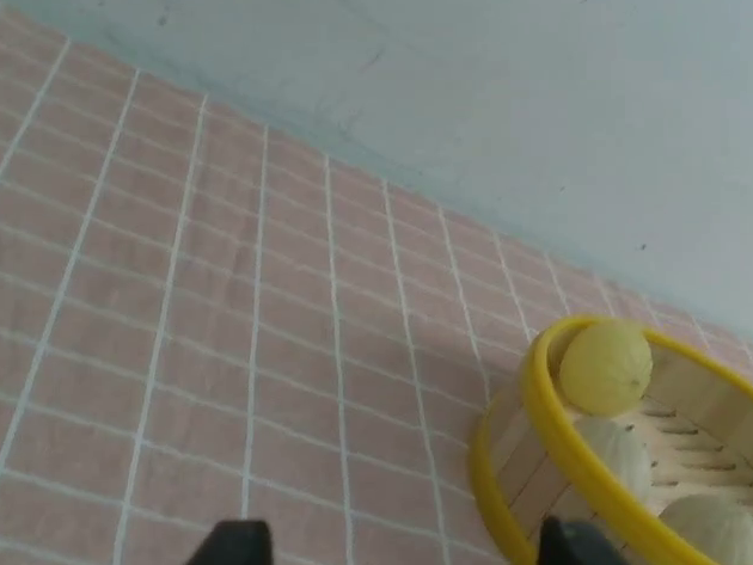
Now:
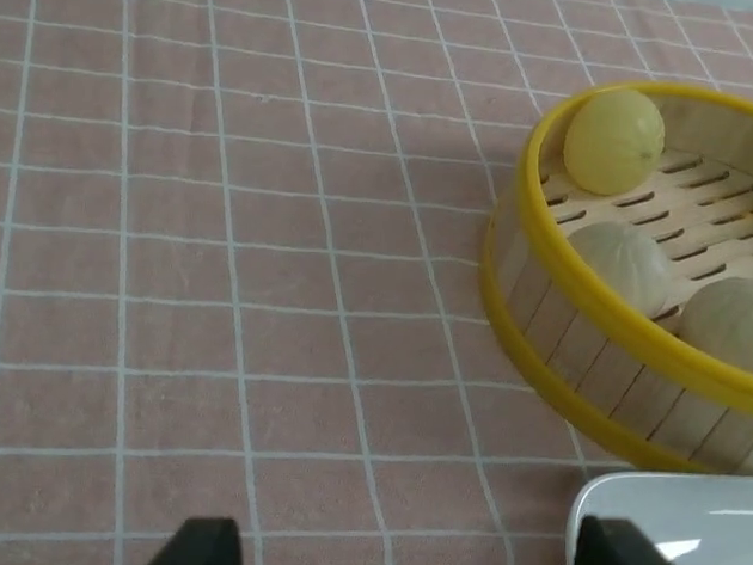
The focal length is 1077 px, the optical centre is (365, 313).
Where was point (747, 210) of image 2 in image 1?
[713, 465]
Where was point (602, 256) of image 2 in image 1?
[597, 440]
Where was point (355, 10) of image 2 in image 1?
[384, 225]
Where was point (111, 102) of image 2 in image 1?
[167, 231]
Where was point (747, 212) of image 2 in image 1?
[713, 466]
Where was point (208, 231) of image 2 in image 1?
[234, 351]
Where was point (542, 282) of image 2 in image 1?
[535, 460]
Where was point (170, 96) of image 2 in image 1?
[218, 241]
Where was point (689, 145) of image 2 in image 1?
[665, 397]
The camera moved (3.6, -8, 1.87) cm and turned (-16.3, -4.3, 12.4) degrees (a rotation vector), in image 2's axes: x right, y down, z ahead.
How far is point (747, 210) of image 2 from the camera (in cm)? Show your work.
Match in image 1: (713, 465)
Lens distortion: small
With the camera's turn undone = (713, 465) rotated by (16.3, 4.3, -12.4) degrees = (801, 68)
Disparity in y = 68 - 210 = -142 px
Pixels from centre = 68 - 313 = -245 px
Depth = (focal length * move down - pixels from centre * move ahead) / disparity = (1077 * (-8) - (-245) * 1.87) / (-142) = (-8616 - (-458.15)) / (-142) = -8157.85 / (-142) = 57.4 cm
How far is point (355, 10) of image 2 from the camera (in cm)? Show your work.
Match in image 1: (384, 225)
Lens distortion: small
With the camera's turn undone = (384, 225) rotated by (16.3, 4.3, -12.4) degrees = (413, -110)
Disparity in y = -110 - 10 = -120 px
Pixels from centre = -110 - 313 = -423 px
Depth = (focal length * move down - pixels from centre * move ahead) / disparity = (1077 * (-8) - (-423) * 1.87) / (-120) = (-8616 - (-791.01)) / (-120) = -7824.99 / (-120) = 65.2 cm
